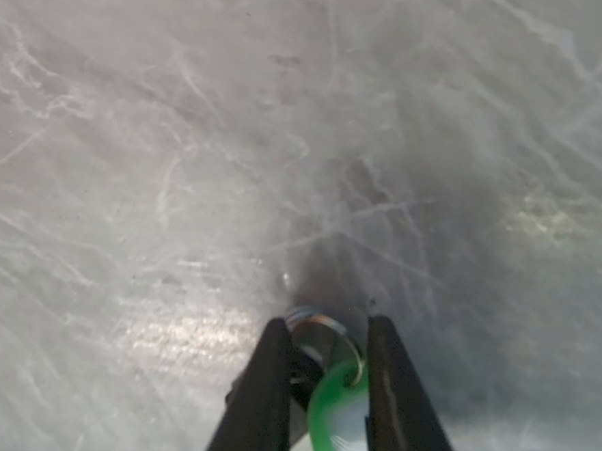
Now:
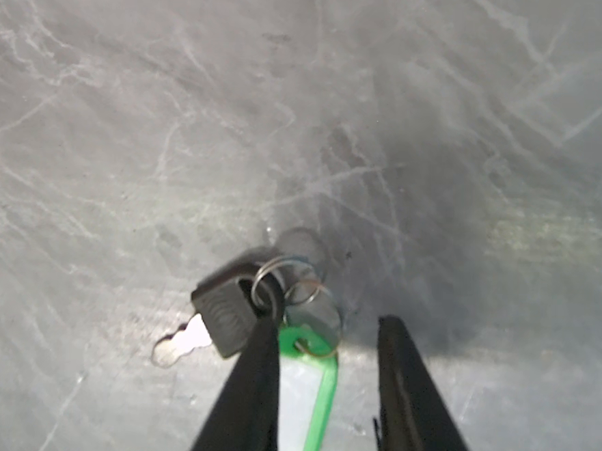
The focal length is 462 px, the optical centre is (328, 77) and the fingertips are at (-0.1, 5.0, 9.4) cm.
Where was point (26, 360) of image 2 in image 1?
[23, 417]
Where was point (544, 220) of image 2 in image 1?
[596, 261]
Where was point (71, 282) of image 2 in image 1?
[68, 333]
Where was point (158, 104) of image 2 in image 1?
[156, 137]
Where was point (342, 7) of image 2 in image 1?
[359, 24]
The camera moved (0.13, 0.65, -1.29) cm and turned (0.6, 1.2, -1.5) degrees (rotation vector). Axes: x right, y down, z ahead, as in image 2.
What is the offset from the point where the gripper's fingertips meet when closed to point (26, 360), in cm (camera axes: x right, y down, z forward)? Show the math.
In image 1: (23, 417)
Lens distortion: small
Without the rotation = (23, 417) rotated by (-0.6, -1.2, 1.5) degrees = (-3, 421)
Disparity in y = 421 - 360 = 61 px
Pixels from centre = 421 - 77 = 344 px
Depth = (focal length * move down - pixels from centre * move ahead) / disparity = (462 * 0.65 - 344 * (-1.29)) / 61 = (300.3 - (-443.76)) / 61 = 744.06 / 61 = 12.2 cm
Right of the camera ~ -8.0 cm
Down from the camera ~ 7.0 cm
From the fingertips = (right, down, depth) - fingertips = (-8.0, 7.0, 12.2) - (-0.1, 5.0, 9.4) = (-7.9, 2.0, 2.8) cm
Would the fingertips close on that exact spot? no
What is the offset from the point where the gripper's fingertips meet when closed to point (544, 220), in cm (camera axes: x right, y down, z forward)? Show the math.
In image 1: (596, 261)
Lens distortion: small
Without the rotation = (596, 261) rotated by (-0.6, -1.2, 1.5) degrees = (579, 271)
Disparity in y = 271 - 220 = 51 px
Pixels from centre = 271 - 77 = 194 px
Depth = (focal length * move down - pixels from centre * move ahead) / disparity = (462 * 0.65 - 194 * (-1.29)) / 51 = (300.3 - (-250.26)) / 51 = 550.56 / 51 = 10.8 cm
Right of the camera ~ 5.1 cm
Down from the camera ~ 3.1 cm
From the fingertips = (right, down, depth) - fingertips = (5.1, 3.1, 10.8) - (-0.1, 5.0, 9.4) = (5.2, -1.9, 1.4) cm
Would the fingertips close on that exact spot? no
